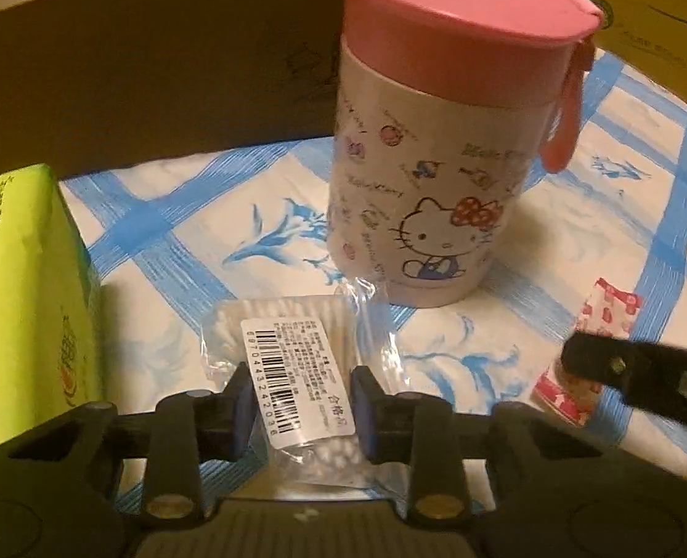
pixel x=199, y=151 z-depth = 26.0 centimetres
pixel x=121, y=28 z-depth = 17.9 centimetres
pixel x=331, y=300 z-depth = 17.2 centimetres
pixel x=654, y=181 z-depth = 28.9 centimetres
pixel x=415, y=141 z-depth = 14.5 centimetres
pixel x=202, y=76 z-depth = 21.8 centimetres
